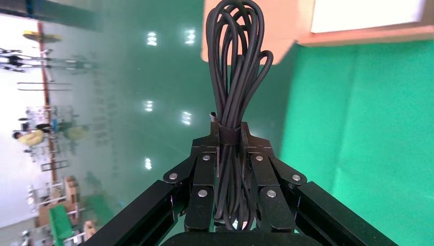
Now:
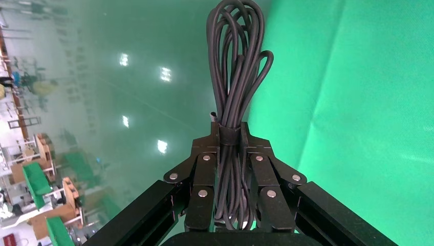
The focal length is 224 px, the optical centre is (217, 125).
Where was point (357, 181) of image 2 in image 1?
[388, 220]
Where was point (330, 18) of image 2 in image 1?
[345, 80]
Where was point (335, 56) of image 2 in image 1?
[353, 110]
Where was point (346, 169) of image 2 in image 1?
[375, 209]
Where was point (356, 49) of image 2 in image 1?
[370, 105]
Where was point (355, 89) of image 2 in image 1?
[374, 137]
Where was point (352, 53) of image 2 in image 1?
[367, 107]
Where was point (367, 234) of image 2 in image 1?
on the gripper
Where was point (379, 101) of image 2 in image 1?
[397, 147]
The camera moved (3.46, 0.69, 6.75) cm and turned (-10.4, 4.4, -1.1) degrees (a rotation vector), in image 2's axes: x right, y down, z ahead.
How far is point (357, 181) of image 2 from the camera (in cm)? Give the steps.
Same point in image 1: (388, 220)
Lens distortion: small
Without the rotation = (388, 220) rotated by (10.4, -4.4, 1.1) degrees = (353, 174)
Disparity in y = 174 − 181 = -7 px, too small to triangulate
Estimated depth ≈ 33.3 cm
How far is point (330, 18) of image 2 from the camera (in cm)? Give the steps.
Same point in image 1: (345, 80)
Lens distortion: small
Without the rotation = (345, 80) rotated by (10.4, -4.4, 1.1) degrees = (330, 41)
Disparity in y = 41 − 18 = 23 px
Pixels from centre = 41 − 125 = -84 px
Depth = (focal length × move down − pixels from centre × move ahead) ÷ disparity = (224 × 0.69 − (-84) × 6.75) ÷ 23 = (154.56 − (-567)) ÷ 23 = 721.56 ÷ 23 = 31.4 cm
